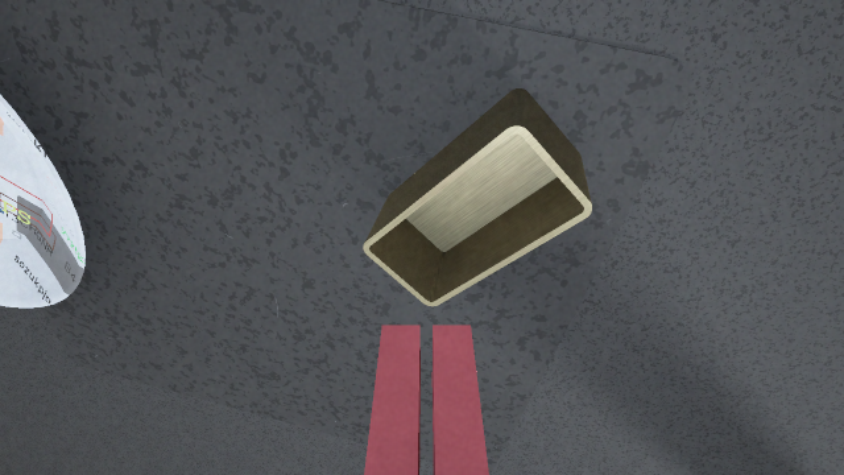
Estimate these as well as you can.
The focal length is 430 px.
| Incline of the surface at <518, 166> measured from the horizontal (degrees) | 0 |
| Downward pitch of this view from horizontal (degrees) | 52 |
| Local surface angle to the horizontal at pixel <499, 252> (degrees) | 90 |
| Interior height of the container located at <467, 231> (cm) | 3.2 |
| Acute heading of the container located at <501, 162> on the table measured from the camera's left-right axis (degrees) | 46 |
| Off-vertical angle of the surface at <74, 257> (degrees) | 62 |
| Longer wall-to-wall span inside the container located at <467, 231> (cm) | 6.8 |
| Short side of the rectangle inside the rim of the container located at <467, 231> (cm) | 3.3 |
